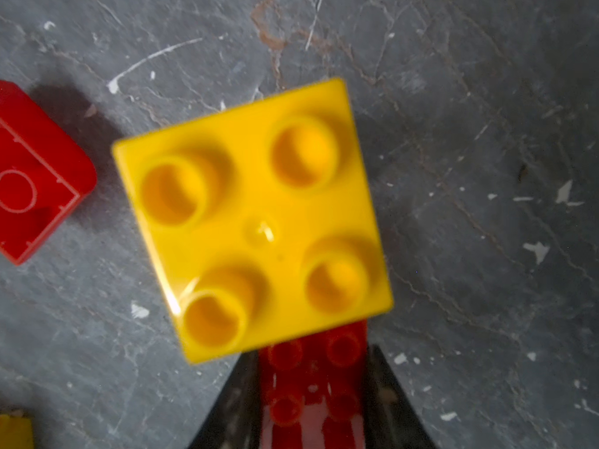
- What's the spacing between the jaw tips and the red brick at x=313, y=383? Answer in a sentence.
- The red brick at x=313, y=383 is located 14 millimeters from the end effector's fingertips.
